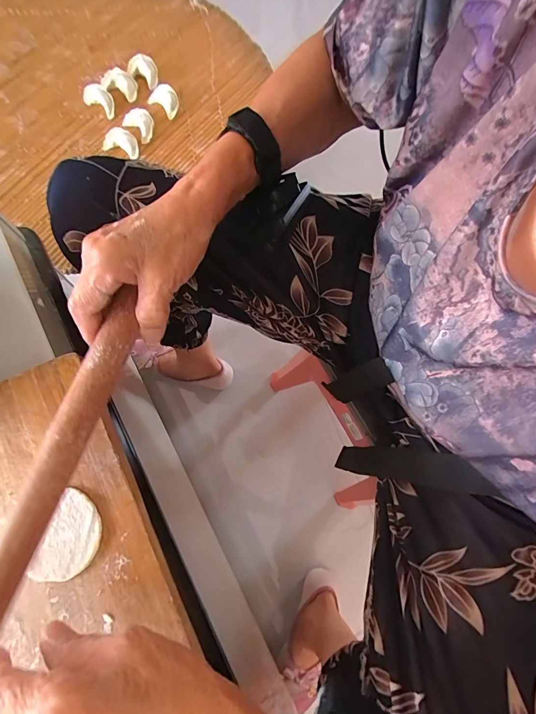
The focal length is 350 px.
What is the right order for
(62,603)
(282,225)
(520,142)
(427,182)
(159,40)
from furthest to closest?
(159,40) → (282,225) → (62,603) → (427,182) → (520,142)

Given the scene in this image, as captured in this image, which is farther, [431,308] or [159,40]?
[159,40]

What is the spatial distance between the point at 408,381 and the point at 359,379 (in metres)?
0.092

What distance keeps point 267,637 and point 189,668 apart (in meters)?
0.555

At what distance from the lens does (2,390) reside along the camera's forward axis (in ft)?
0.898

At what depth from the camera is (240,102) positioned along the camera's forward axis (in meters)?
0.629

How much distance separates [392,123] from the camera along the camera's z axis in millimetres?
269

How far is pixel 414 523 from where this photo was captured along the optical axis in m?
0.313

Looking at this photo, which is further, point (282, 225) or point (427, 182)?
point (282, 225)

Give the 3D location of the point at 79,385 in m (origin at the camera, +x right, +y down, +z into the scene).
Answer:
(-0.127, 0.020, 0.235)

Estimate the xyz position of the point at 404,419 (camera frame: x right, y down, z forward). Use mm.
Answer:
(132, 61, 337)

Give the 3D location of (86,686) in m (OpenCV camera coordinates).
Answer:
(-0.078, 0.142, 0.148)

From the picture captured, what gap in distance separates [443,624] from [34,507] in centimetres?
30.9

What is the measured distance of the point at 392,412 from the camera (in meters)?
0.348

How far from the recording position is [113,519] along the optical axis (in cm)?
24.9

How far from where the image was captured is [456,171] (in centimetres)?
19.5

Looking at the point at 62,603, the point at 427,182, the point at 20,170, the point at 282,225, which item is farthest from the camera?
the point at 20,170

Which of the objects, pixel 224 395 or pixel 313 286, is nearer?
pixel 313 286

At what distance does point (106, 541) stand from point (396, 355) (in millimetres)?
252

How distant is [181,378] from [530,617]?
57.2 cm

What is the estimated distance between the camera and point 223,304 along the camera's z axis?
384mm

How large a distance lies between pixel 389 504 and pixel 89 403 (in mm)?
278

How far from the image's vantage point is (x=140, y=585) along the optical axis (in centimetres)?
23.9
